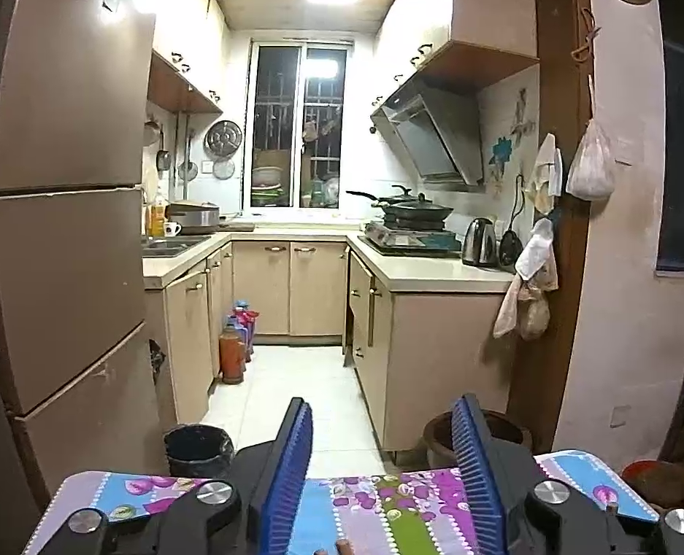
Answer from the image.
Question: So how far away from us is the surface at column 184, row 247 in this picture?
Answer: 7.3 feet

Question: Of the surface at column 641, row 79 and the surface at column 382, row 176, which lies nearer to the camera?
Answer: The surface at column 641, row 79

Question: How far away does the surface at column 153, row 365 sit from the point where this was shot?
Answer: 4.9 feet

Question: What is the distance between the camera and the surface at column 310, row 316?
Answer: 10.1 feet

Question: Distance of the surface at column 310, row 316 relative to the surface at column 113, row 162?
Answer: 7.5 feet

